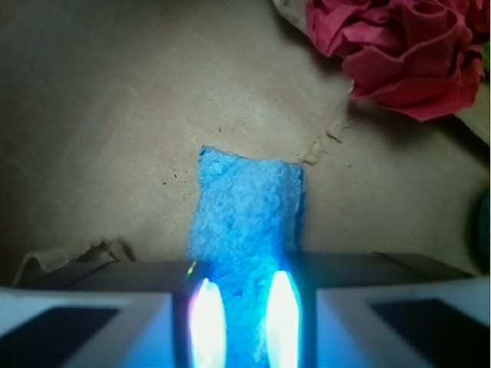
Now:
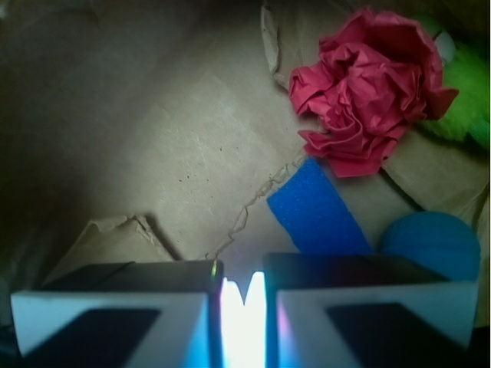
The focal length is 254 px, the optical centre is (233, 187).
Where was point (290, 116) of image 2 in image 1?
[309, 73]
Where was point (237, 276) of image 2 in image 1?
hidden
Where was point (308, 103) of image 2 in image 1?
[343, 32]
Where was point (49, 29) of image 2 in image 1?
out of view
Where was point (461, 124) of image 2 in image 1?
out of view
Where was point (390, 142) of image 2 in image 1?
[474, 61]
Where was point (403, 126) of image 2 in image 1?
[480, 44]
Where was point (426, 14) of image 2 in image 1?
out of view
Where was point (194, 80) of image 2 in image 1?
[169, 41]
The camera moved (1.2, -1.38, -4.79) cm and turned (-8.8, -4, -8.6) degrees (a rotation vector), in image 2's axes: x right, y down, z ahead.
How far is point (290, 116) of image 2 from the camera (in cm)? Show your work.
Match in image 1: (309, 73)
Lens distortion: small
Without the rotation = (309, 73) rotated by (8.8, 4, 8.6) degrees = (358, 34)
Parallax in y = 34 - 116 = -82 px
Pixels from centre = 34 - 187 = -153 px
Depth = (focal length * move down - pixels from centre * move ahead) / parallax = (254 * (-1.38) - (-153) * (-4.79)) / (-82) = (-350.52 - 732.87) / (-82) = -1083.39 / (-82) = 13.2 cm
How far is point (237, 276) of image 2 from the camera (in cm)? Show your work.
Match in image 1: hidden, so can't triangulate
Estimated depth ~ 13.2 cm
